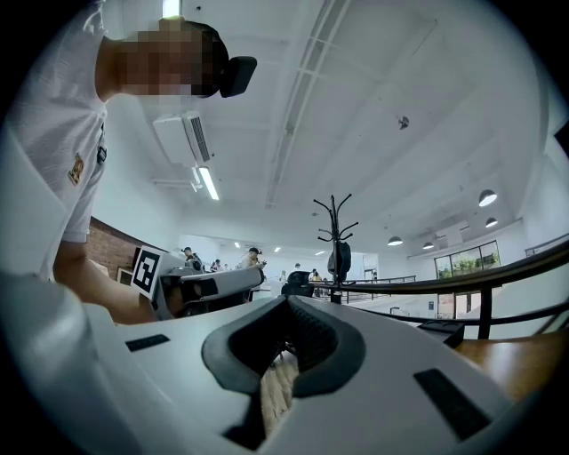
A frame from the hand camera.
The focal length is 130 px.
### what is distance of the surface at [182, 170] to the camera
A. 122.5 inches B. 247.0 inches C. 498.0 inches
A

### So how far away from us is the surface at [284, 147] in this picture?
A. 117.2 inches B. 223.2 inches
A

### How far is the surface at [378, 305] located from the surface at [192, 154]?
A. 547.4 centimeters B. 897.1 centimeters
B

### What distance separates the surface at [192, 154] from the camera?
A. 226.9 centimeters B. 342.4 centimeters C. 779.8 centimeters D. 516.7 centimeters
A

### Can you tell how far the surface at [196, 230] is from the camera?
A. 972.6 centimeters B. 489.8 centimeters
B

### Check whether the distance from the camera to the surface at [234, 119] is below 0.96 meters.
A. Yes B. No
B

